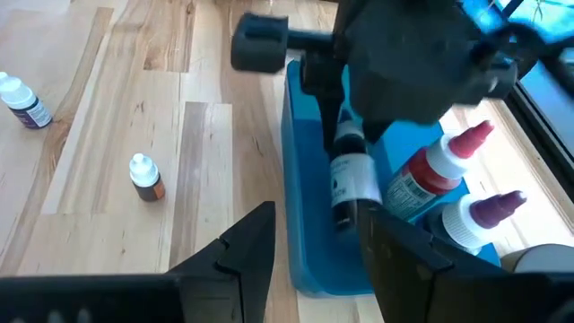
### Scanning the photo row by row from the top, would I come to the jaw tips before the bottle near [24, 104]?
No

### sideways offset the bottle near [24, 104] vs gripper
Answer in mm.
207 mm to the left

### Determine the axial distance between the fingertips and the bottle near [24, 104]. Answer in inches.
About 4.6 in

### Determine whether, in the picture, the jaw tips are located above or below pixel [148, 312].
Above

